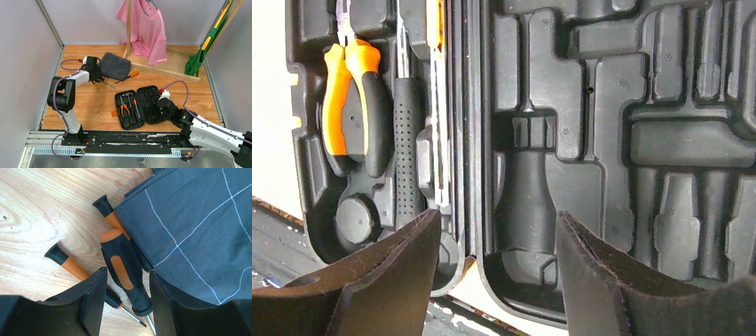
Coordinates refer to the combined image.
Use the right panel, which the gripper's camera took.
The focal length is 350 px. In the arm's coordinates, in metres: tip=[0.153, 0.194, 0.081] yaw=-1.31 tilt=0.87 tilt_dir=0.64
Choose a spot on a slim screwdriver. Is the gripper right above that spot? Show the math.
Slim screwdriver: pixel (436, 45)
Spot straight below the gripper: (539, 202)
Error right in the image ≈ -0.059 m
Error up in the image ≈ 0.091 m
Image right, in the arm's axes = (cos(yaw), sin(yaw)) = (cos(-1.31), sin(-1.31)) = (0.258, -0.966)
Image up, in the arm's axes = (-sin(yaw), cos(yaw)) = (0.966, 0.258)
Move = error right * image right + error up * image up = -0.059 * (0.258, -0.966) + 0.091 * (0.966, 0.258) = (0.073, 0.080) m
Goal = tip + move = (0.153, 0.194) + (0.073, 0.080) = (0.226, 0.274) m
Distance to move = sqrt(0.073^2 + 0.080^2) = 0.108 m
Lined up (within 0.02 m)? 0.108 >= 0.02, so no
